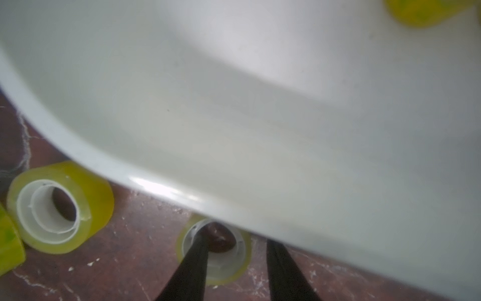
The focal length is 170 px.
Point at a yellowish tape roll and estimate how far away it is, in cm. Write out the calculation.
Position in the image: (52, 234)
Edge pixels: (43, 167), (81, 243)
Apparent size = sqrt((81 - 43)^2 + (243 - 167)^2) = 85 px
Real size ≈ 4.5 cm
Depth = focal length * real size / apparent size = 170 * 4.5 / 85 = 9.0 cm
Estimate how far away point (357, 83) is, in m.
0.09
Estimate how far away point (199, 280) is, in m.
0.08
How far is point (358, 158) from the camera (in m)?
0.10
